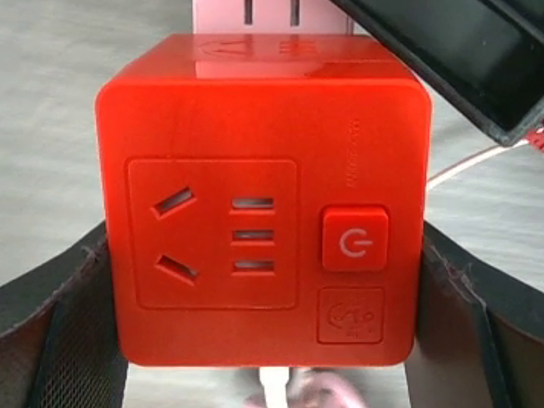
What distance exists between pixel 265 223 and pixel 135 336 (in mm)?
34

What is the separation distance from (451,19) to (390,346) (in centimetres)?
7.5

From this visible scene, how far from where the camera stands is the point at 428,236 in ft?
0.39

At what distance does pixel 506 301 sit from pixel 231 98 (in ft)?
0.17

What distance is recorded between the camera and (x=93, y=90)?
214 millimetres

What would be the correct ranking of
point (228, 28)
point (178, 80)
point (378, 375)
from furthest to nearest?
1. point (378, 375)
2. point (228, 28)
3. point (178, 80)

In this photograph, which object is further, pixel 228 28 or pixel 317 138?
pixel 228 28

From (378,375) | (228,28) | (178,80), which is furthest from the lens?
(378,375)

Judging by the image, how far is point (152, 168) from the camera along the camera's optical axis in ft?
0.34

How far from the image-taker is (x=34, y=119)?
21.7 cm

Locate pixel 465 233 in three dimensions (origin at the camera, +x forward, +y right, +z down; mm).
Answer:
(260, 84, 12)

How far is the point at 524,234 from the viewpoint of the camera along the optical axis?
264 millimetres

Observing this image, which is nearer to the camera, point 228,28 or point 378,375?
point 228,28

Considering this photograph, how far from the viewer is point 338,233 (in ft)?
0.35

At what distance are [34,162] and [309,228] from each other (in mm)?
154

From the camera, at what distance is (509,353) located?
7.4 cm

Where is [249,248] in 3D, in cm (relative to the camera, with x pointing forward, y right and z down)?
(10.8, -0.4, 0.8)

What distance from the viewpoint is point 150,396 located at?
0.29 metres

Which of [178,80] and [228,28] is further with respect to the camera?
[228,28]

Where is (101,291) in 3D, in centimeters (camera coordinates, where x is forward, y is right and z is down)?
(10.7, -3.0, 1.5)

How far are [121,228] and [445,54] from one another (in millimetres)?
85

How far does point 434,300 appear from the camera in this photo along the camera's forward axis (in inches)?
4.18

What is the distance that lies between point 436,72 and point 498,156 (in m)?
0.12
